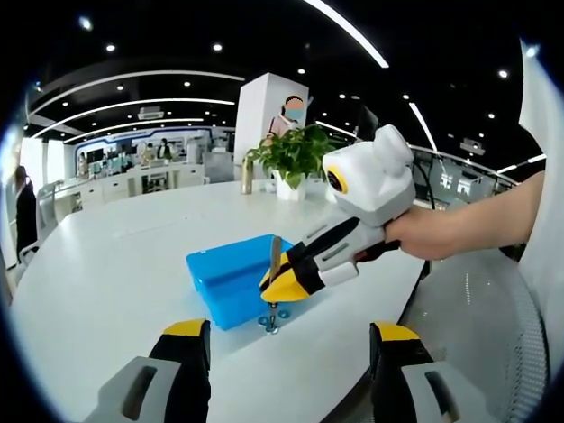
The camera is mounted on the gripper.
The real-world distance between the container at <230, 278> and the spot at <380, 365> is approximately 27.3 cm.
The distance from the camera to the container at <230, 278> is 29.2 cm.
Looking at the spot at <403, 317> and the spot at <380, 365>, the one further back is the spot at <403, 317>.
Given the spot at <410, 335> and the spot at <210, 252>, the farther one from the lens is the spot at <210, 252>.
The range from the camera to the spot at <422, 131> is 321.4 cm.
In the real scene, the spot at <147, 143> and the spot at <410, 335> are separated by 592.4 cm, point to point.
Along the camera's viewing axis, the spot at <186, 267> is 31.2 cm out.
